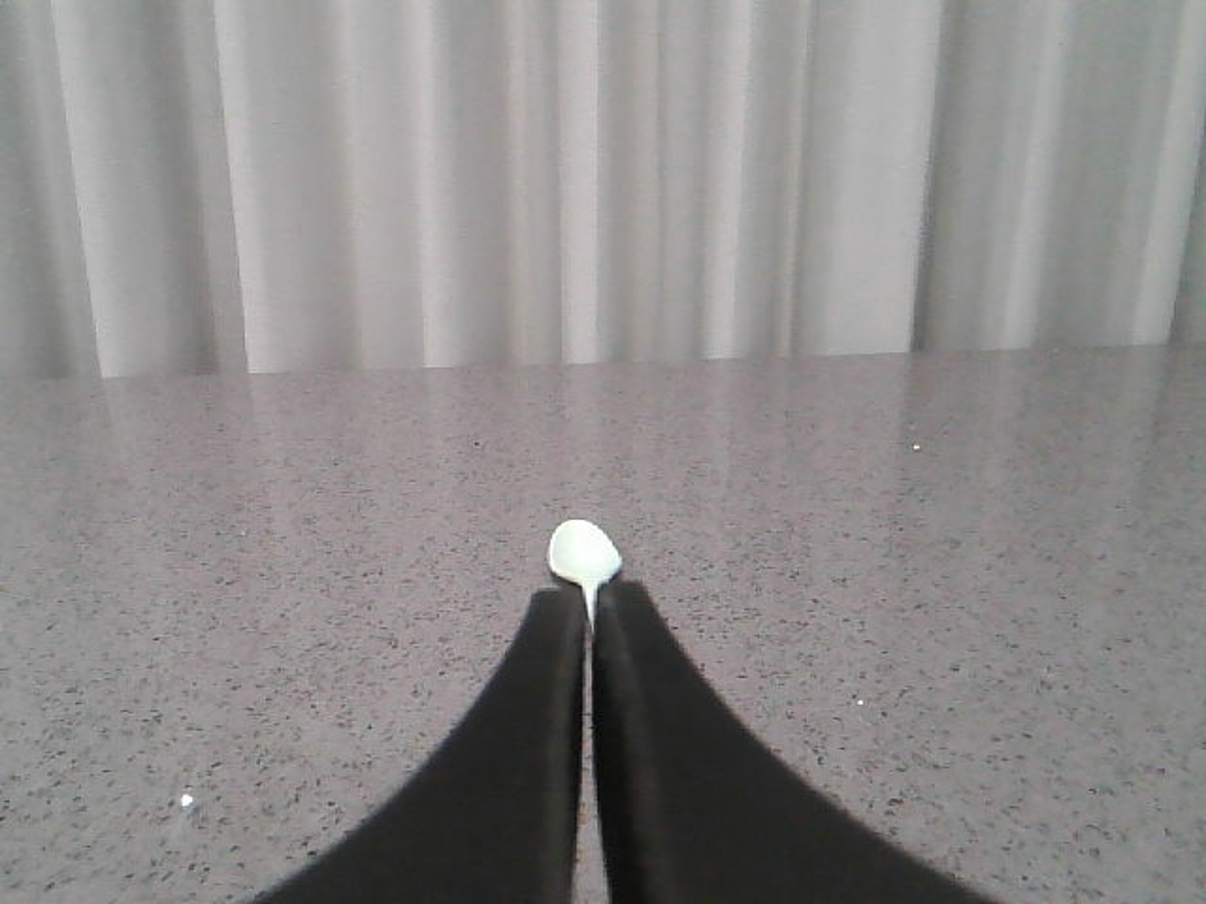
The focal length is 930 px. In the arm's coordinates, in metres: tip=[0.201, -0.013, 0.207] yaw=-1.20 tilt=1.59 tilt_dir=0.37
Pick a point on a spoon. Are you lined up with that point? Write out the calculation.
Spoon: at (585, 556)
Going straight down, the gripper lands: below the picture
Offset right in the picture ≈ 0.008 m
Offset up in the picture ≈ 0.265 m
Picture right, in the arm's axes = (cos(yaw), sin(yaw)) = (cos(-1.20), sin(-1.20)) = (0.362, -0.932)
Picture up, in the arm's axes = (-sin(yaw), cos(yaw)) = (0.932, 0.362)
Move = offset right × picture right + offset up × picture up = 0.008 × (0.362, -0.932) + 0.265 × (0.932, 0.362) = (0.250, 0.088) m
Target = tip + move = (0.201, -0.013) + (0.250, 0.088) = (0.451, 0.075) m
Length of the move = √(0.250² + 0.088²) = 0.265 m
Lined up (within 0.02 m)? 0.265 ≥ 0.02, so no
